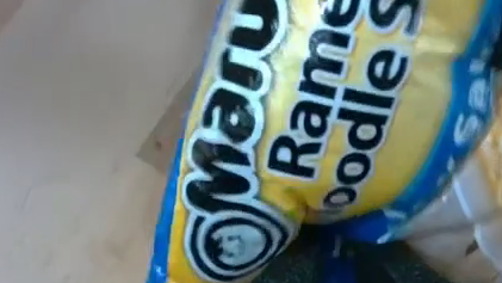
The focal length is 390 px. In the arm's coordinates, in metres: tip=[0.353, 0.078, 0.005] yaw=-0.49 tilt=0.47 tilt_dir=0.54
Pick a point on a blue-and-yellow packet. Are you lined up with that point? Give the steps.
Blue-and-yellow packet: pixel (322, 135)
Where the gripper would land: (327, 239)
Gap right in the picture ≈ -0.017 m
Gap up in the picture ≈ 0.024 m
Picture right, in the arm's axes = (cos(yaw), sin(yaw)) = (cos(-0.49), sin(-0.49)) = (0.882, -0.471)
Picture up, in the arm's axes = (-sin(yaw), cos(yaw)) = (0.471, 0.882)
Move = gap right × picture right + gap up × picture up = -0.017 × (0.882, -0.471) + 0.024 × (0.471, 0.882) = (-0.004, 0.029) m
Goal = tip + move = (0.353, 0.078) + (-0.004, 0.029) = (0.349, 0.107) m
Distance to move = √((-0.004)² + 0.029²) = 0.029 m
Lined up (within 0.02 m)? 0.029 ≥ 0.02, so no
